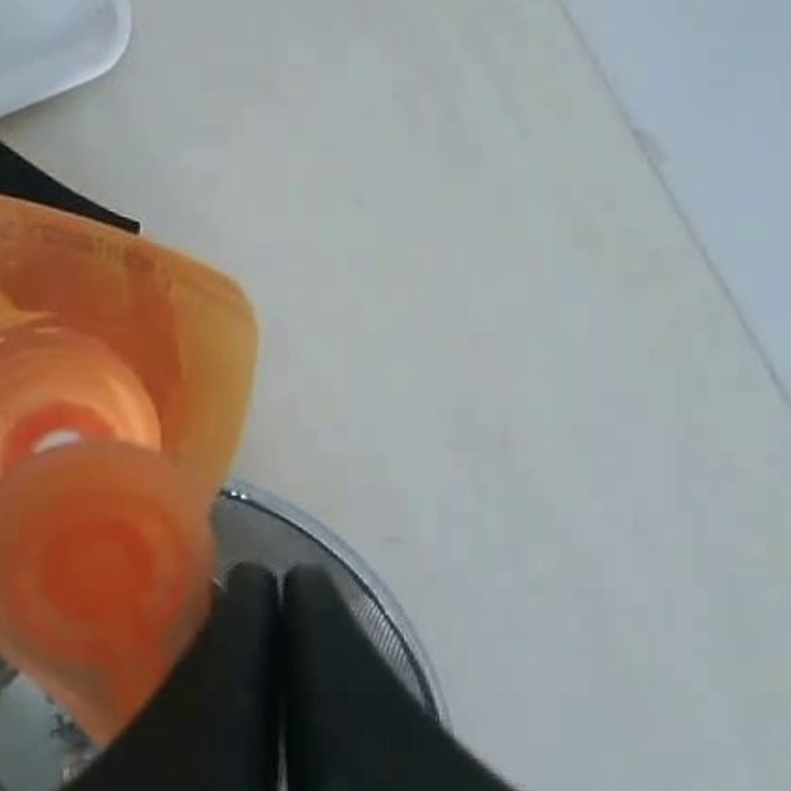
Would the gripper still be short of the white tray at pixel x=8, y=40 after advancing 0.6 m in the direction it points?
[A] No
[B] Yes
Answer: [A] No
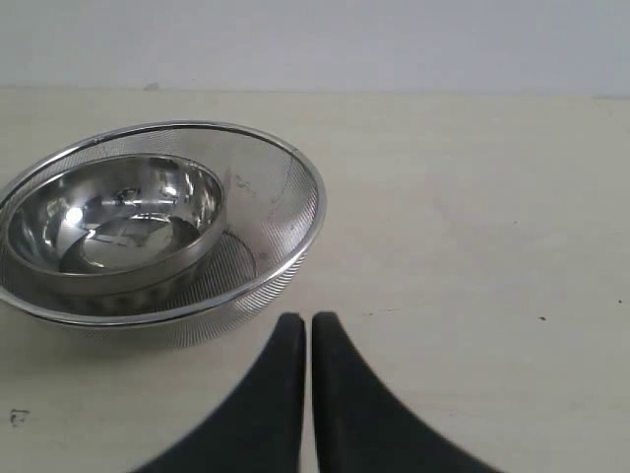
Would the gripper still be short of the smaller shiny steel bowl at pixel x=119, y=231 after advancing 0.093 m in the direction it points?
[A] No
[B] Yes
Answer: [B] Yes
